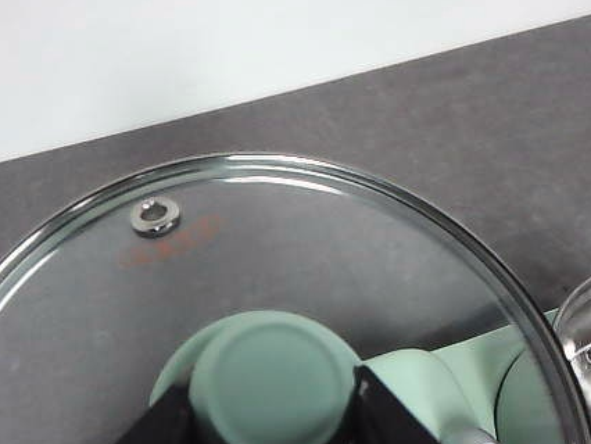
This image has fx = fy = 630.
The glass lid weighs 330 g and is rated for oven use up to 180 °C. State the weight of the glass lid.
330 g
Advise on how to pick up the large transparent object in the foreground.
Grip it firmly by the green knob in its middle and keep it level, since the glass could break if dropped.
The point at (516, 32) vs the point at (193, 322): is the first one farther from the camera? Write 1 for yes and 0 for no.
1
How far does the lid at (151, 297) lie from the point of view of this shot?
About 0.164 m from the camera.
Distance of the lid at (151, 297) relative to the point at (262, 181)?
About 0.045 m, straight-line.
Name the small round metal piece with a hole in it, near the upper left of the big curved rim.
It is a metal steam vent set into a glass lid.
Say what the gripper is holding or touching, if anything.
The dark fingers at the bottom edge appear to be gripping the green knob of the glass lid.
